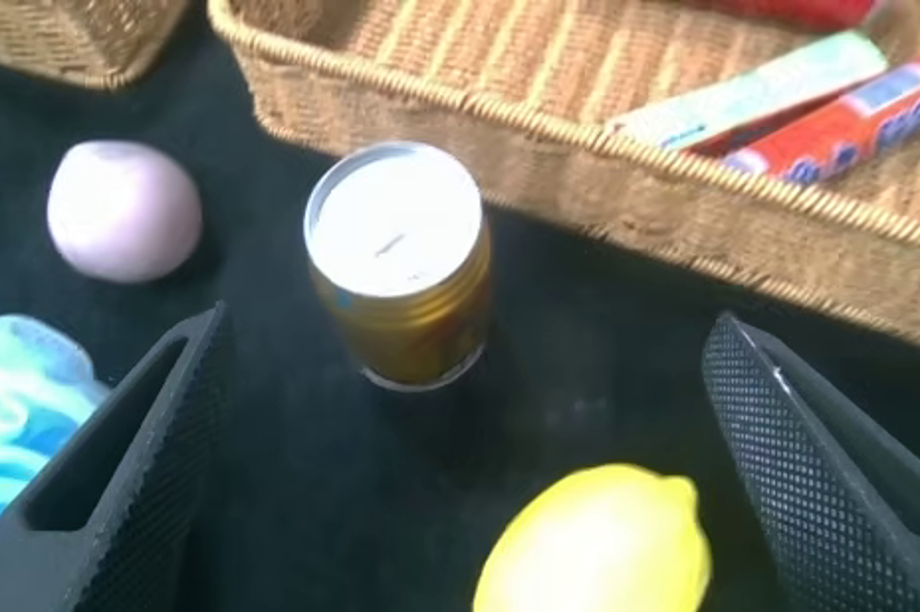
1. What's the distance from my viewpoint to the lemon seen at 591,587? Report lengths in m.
approx. 0.203 metres
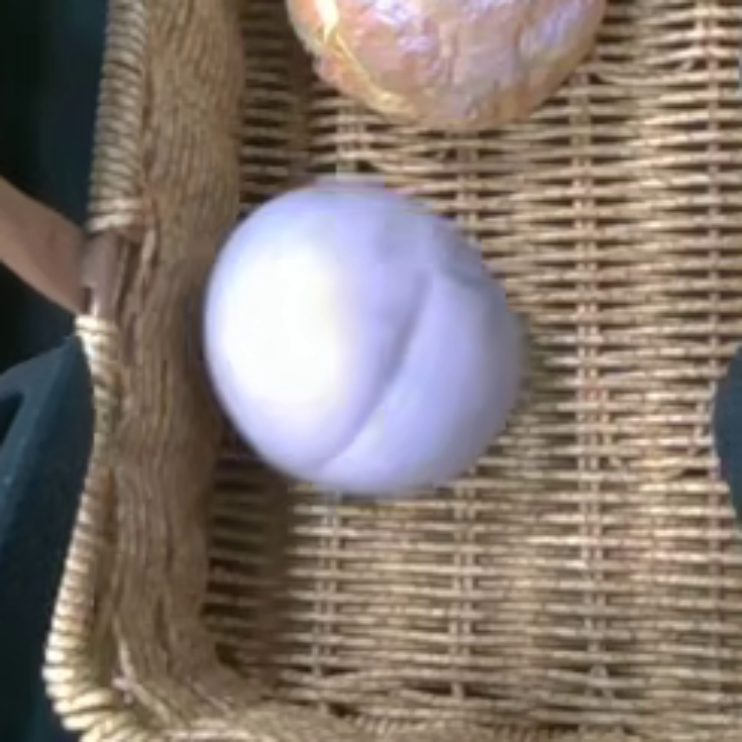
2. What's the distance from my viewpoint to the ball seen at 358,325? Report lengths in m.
approx. 0.188 metres
